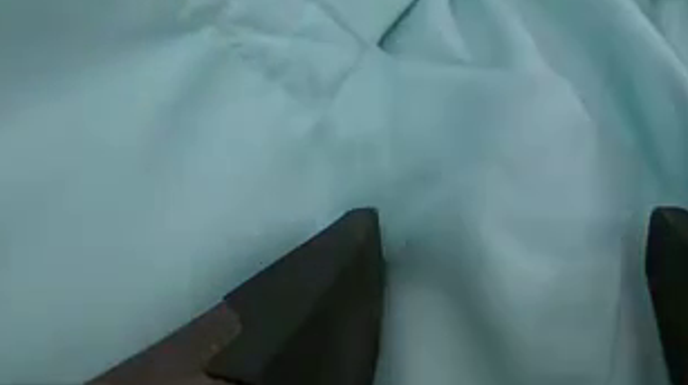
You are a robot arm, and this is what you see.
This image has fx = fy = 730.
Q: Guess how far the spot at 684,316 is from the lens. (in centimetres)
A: 8.9 cm.
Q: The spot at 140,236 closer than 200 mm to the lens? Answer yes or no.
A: Yes.
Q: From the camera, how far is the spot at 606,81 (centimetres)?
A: 12.2 cm.
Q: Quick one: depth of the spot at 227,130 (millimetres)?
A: 118 mm.
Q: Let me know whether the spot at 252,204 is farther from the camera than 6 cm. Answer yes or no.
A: Yes.
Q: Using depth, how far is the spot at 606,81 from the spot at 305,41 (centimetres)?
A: 5.3 cm.
